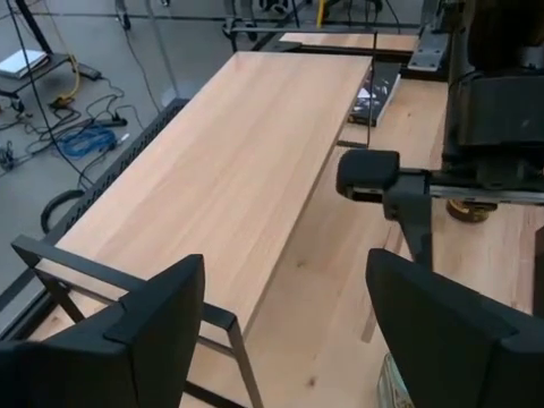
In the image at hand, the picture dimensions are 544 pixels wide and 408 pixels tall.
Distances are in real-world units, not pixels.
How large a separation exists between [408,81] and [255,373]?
58.2 centimetres

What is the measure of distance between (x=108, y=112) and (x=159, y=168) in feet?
6.844

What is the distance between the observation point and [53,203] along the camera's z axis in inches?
66.04

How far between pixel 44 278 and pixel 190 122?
224 mm

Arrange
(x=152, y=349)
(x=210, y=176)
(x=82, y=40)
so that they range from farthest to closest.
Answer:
1. (x=82, y=40)
2. (x=210, y=176)
3. (x=152, y=349)

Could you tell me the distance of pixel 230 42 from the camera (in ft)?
8.776

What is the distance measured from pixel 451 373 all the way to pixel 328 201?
0.446 m

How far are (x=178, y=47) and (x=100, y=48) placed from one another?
73.0 centimetres

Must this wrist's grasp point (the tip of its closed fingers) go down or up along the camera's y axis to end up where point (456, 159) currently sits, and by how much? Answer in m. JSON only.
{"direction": "up", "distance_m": 0.048}

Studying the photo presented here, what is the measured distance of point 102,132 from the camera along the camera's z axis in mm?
2019

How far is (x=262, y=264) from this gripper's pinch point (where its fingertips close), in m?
0.169

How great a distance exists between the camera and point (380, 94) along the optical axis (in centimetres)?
64.2

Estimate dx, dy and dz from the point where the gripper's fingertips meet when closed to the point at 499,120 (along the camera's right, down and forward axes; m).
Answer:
(0.109, -0.062, 0.079)

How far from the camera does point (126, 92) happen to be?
7.679 feet

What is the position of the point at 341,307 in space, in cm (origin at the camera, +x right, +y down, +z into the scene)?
(7.5, 11.3, 40.2)

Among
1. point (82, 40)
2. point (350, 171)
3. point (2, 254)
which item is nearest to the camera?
point (350, 171)

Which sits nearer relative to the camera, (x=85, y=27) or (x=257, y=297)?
(x=257, y=297)

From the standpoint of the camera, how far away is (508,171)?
0.721 feet

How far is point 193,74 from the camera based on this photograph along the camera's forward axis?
242.0cm

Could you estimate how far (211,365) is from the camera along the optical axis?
1.223ft

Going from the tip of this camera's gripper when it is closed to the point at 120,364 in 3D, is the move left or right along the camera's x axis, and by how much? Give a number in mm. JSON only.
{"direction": "left", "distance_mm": 28}

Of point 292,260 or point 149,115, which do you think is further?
point 149,115

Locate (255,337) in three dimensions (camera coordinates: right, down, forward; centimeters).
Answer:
(-1.8, 14.2, 38.9)

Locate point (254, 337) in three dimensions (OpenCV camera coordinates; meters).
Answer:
(-0.019, 0.142, 0.389)

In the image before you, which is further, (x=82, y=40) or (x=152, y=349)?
(x=82, y=40)

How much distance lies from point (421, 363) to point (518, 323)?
2.2 centimetres

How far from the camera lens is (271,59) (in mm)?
508
